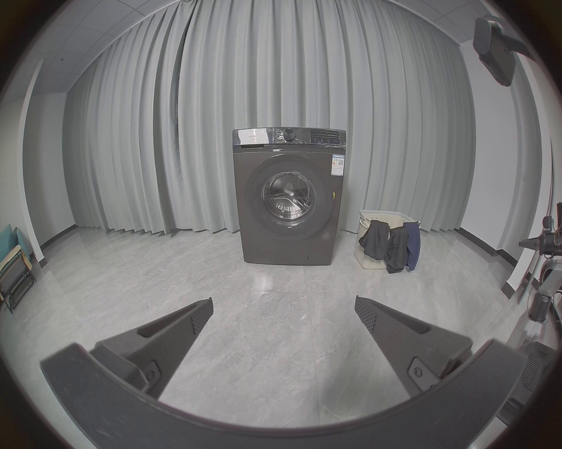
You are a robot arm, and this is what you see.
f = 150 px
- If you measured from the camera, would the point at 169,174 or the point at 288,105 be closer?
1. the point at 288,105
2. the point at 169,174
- 1
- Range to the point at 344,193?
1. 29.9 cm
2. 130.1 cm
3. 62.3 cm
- 2
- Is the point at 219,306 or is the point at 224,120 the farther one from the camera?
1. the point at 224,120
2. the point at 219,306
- 1
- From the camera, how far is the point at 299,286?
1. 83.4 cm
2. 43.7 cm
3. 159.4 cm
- 1
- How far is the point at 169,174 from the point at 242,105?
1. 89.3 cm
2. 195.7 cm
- 1
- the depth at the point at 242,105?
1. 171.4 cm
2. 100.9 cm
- 2
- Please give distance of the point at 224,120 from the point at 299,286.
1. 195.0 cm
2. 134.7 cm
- 2
